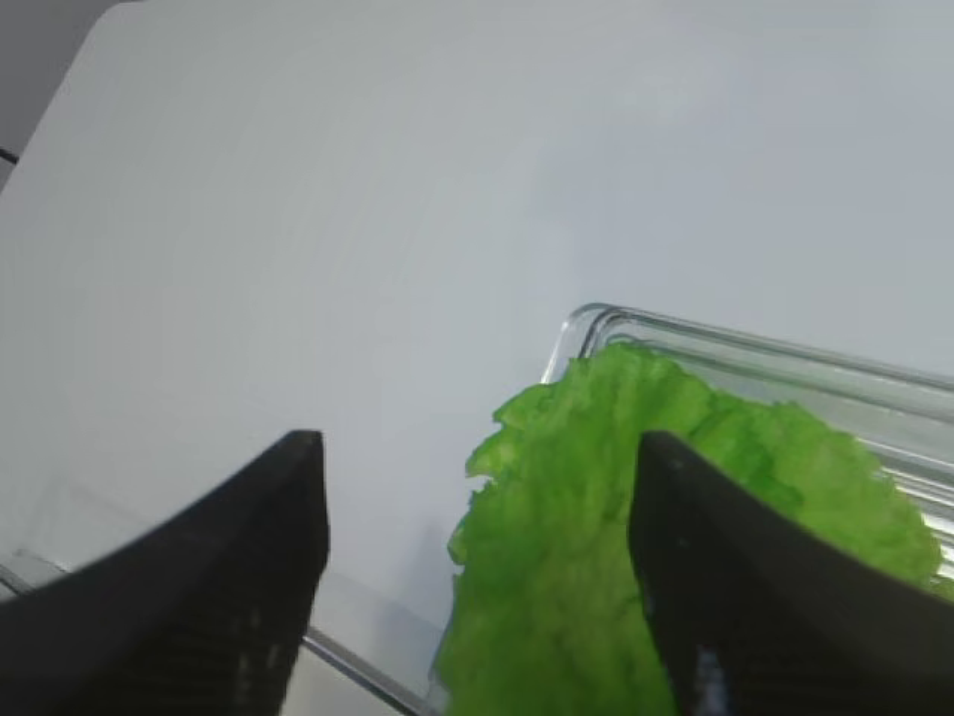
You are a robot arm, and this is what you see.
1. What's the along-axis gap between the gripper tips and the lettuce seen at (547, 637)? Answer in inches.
Roughly 1.4 inches
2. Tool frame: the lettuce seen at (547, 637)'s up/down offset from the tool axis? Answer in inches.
Down: 2.7 inches
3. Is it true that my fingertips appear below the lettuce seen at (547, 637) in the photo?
No
